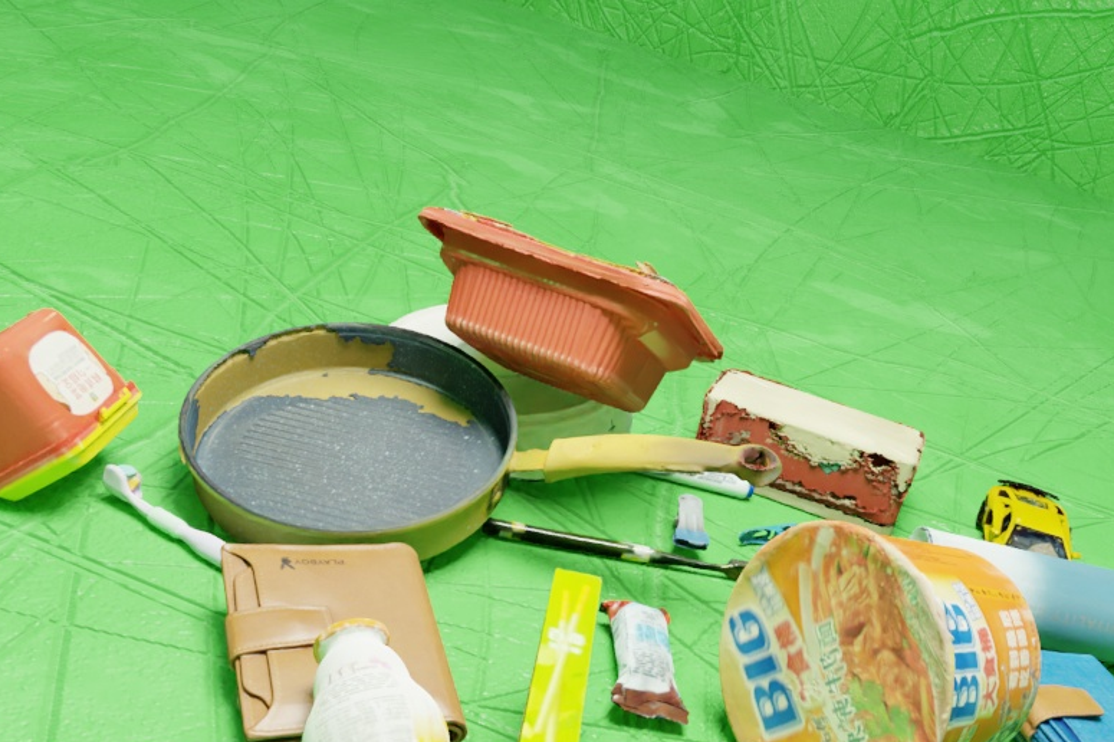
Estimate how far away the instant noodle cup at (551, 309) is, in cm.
86.2
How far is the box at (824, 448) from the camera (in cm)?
100.2
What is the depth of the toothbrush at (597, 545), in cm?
85.6
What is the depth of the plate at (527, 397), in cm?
95.8
